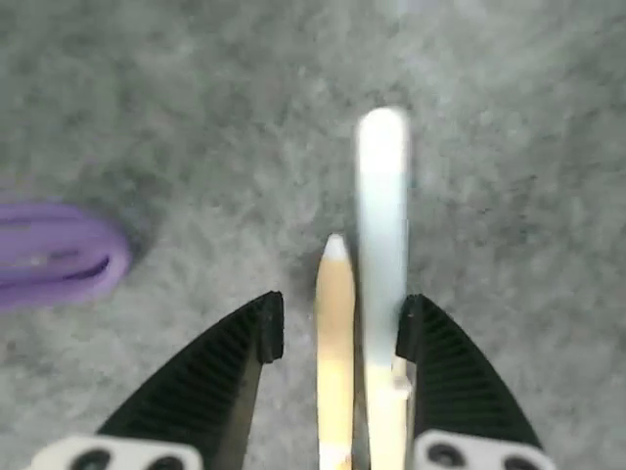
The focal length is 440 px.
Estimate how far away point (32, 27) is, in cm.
10.5
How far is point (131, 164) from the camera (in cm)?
11.6
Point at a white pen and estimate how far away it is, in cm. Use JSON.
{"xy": [381, 246], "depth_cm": 12.3}
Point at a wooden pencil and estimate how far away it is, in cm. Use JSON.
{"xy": [335, 334], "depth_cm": 12.7}
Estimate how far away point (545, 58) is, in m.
0.114
